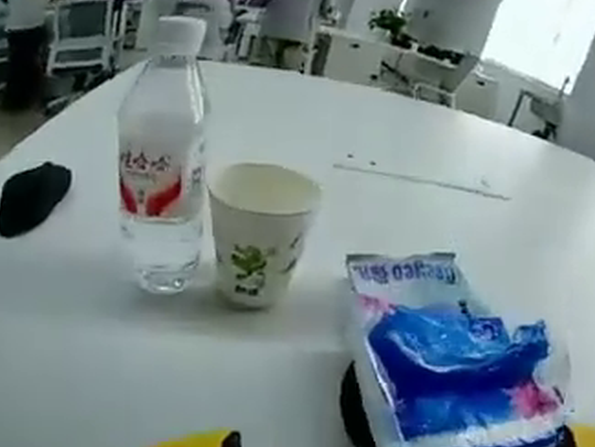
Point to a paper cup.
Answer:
(259, 235)

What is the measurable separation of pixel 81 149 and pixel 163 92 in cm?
31.4

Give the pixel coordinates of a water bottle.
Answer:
(163, 152)

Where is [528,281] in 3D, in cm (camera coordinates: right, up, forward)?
(24.0, -5.8, 35.0)

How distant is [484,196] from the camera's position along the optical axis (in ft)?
1.710

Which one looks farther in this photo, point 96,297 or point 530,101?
point 530,101

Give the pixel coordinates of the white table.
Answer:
(21, 376)

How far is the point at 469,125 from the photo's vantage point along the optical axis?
0.922 m

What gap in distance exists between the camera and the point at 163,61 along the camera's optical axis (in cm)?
19.0

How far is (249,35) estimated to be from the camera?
2.987 m

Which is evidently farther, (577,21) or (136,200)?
(577,21)

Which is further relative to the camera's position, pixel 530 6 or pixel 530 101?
pixel 530 6

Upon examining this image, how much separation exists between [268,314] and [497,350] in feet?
0.498

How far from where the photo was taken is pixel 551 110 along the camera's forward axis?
2.445 meters

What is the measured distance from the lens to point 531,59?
3217 mm

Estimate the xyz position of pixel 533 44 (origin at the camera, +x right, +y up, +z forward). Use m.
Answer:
(2.307, 1.976, 3.190)

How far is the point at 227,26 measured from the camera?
8.062 feet

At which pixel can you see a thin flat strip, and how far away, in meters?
(421, 174), 0.534 meters

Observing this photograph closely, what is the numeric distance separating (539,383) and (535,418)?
0.093ft

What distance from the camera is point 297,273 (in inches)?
12.00

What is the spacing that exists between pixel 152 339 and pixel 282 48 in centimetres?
288.0
